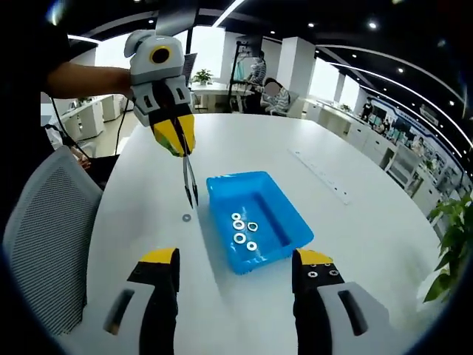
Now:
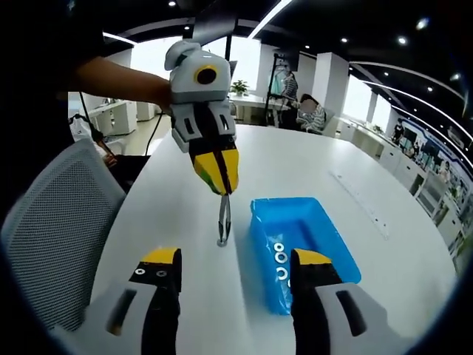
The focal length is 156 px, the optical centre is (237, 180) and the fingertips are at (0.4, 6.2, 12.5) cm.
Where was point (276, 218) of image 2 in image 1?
[232, 192]
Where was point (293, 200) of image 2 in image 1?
[245, 174]
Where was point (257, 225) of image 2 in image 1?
[214, 199]
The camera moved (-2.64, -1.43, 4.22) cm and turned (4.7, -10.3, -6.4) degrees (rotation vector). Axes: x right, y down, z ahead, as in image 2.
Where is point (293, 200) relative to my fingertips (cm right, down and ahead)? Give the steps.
Match in image 1: (245, 174)
Lens distortion: too large to triangulate
Depth by eye ~ 24.6 cm
Right of the camera ~ 9.3 cm
Down from the camera ~ 3.2 cm
Offset = (right, down, depth) - fingertips = (9.3, 3.2, 24.6) - (0.4, 6.2, 12.5) = (8.9, -3.0, 12.1) cm
Would closing now pinch that exact spot? no
